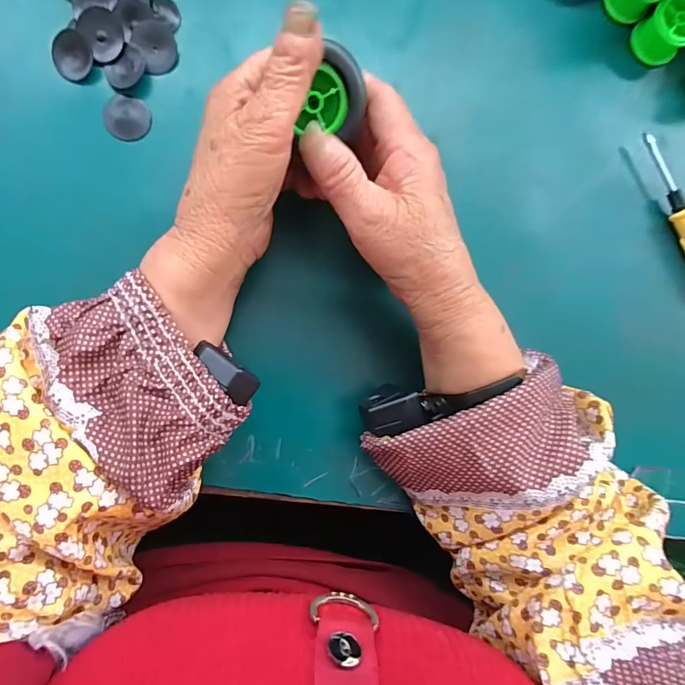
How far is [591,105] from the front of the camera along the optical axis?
344mm

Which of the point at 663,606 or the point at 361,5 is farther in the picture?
the point at 361,5

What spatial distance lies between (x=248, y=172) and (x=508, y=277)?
0.888 feet

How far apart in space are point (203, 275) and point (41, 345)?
0.296 ft

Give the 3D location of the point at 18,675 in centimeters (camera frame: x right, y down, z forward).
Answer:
(-12.6, 13.0, 14.2)

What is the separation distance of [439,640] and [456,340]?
0.467 ft

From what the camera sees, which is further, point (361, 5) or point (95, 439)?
point (361, 5)

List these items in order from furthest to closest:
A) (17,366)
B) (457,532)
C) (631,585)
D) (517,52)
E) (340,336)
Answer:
(517,52), (340,336), (457,532), (631,585), (17,366)

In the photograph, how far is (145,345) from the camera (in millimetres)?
188

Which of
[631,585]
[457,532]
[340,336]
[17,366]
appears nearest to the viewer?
[17,366]

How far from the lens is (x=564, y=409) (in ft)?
0.77

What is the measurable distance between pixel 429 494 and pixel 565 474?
0.226ft

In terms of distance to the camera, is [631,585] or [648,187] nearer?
[631,585]

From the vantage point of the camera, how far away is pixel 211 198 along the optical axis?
0.648ft

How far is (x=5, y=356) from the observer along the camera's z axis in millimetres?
165

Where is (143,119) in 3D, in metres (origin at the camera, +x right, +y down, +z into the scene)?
(-0.128, -0.140, 0.264)

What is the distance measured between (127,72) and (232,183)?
144 mm

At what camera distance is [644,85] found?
0.35 m

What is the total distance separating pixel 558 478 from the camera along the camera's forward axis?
0.21 m

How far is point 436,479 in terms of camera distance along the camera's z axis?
234 mm

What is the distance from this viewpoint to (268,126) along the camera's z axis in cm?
19.4

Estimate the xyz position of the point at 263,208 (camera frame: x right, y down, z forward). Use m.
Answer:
(-0.041, -0.066, 0.213)

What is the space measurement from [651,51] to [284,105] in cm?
29.6
